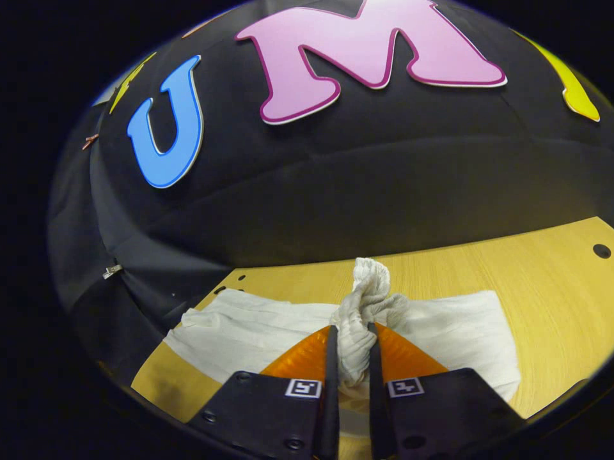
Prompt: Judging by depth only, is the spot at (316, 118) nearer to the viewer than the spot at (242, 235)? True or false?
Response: True

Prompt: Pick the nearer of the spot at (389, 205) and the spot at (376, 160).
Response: the spot at (376, 160)

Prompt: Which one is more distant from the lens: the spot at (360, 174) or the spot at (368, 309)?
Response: The spot at (360, 174), by depth.

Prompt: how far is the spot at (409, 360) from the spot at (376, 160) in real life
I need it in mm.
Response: It comes to 271 millimeters.

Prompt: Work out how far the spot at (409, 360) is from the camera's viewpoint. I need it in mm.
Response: The camera is 72 millimeters from the spot at (409, 360).

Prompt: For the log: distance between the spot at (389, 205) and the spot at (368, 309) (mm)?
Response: Approximately 224 millimeters.

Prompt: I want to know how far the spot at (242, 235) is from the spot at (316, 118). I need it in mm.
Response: approx 338 millimeters

